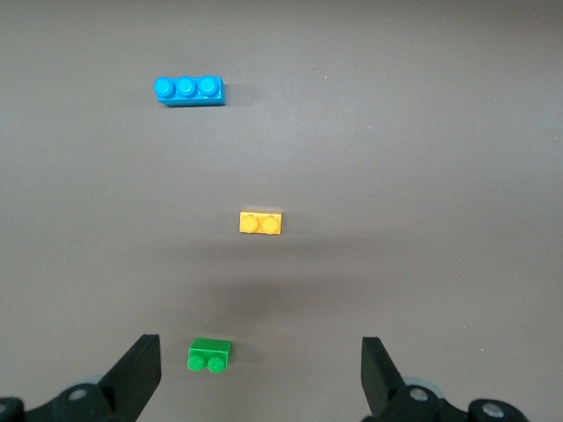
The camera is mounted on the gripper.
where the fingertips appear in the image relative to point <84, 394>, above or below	Above.
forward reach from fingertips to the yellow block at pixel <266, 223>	358 mm.
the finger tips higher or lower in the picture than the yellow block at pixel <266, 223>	Lower.
